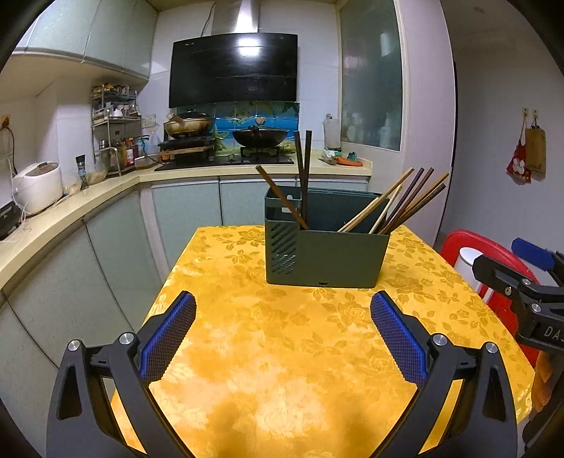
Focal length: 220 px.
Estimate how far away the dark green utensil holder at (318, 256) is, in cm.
36.4
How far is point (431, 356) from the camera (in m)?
0.06
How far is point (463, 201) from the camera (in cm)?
160.7
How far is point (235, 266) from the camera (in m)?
0.44
